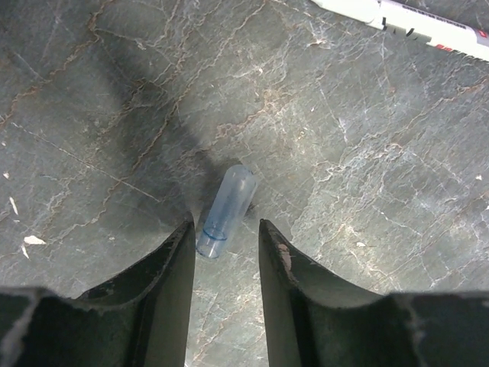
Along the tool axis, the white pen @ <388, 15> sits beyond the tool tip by 5 cm.
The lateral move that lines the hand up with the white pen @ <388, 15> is 6 cm right.
